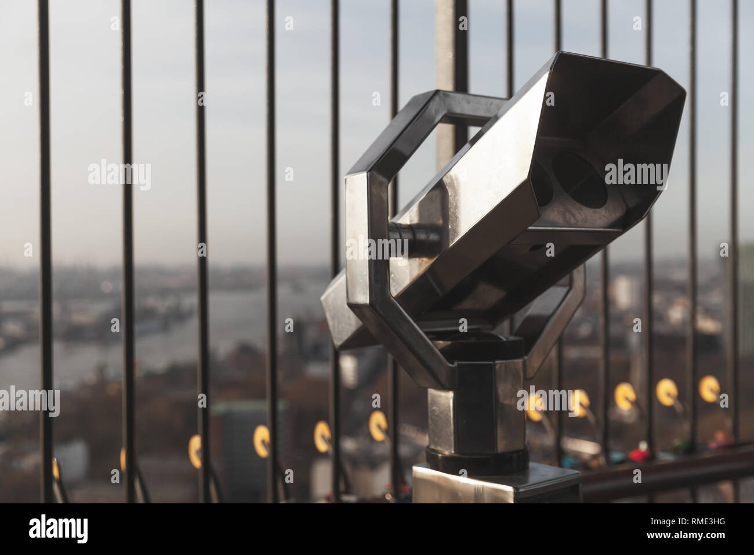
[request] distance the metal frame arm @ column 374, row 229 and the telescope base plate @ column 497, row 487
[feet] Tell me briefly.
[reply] Close to 1.4 feet.
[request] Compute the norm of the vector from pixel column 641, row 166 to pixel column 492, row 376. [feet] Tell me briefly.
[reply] Straight line: 1.4 feet.
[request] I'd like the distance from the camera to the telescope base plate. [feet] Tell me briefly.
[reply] Maybe 4.9 feet.
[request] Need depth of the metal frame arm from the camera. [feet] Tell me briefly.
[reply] That's 5.0 feet.
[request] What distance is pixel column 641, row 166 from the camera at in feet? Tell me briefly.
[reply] Estimated at 5.4 feet.
